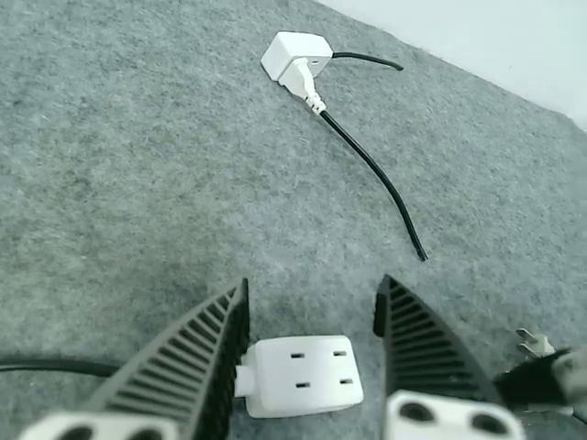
1. Using depth, how far is the spot at pixel 282,139 from the outlet socket near 303,374? In cm, please. Use a full sentence.
Going straight from the spot at pixel 282,139 to the outlet socket near 303,374 covers 15.7 centimeters.
2. What is the true 3D distance from the spot at pixel 447,17 to the grey mat near 138,182? In cm, please. Use a full sentence.
From the spot at pixel 447,17 to the grey mat near 138,182 it is 42.4 centimeters.
3. Which is farther from the spot the photo was taken from, the outlet socket near 303,374 or the spot at pixel 447,17? Use a full sentence.
When the outlet socket near 303,374 and the spot at pixel 447,17 are compared by camera distance, the farther is the spot at pixel 447,17.
4. If you measured from the camera, would the spot at pixel 499,243 or the grey mat near 138,182 be closer? Use a full sentence.
Measured from the camera, the closer of the spot at pixel 499,243 and the grey mat near 138,182 is the grey mat near 138,182.
5. Which is farther away in this picture, the spot at pixel 306,127 or the spot at pixel 206,150? Use a full sentence.
Depth comparison of the spot at pixel 306,127 and the spot at pixel 206,150: the farther is the spot at pixel 306,127.
6. What's the depth to the spot at pixel 551,241? In cm, please. Use a full sentence.
The spot at pixel 551,241 lies at roughly 40.5 centimeters from the camera.
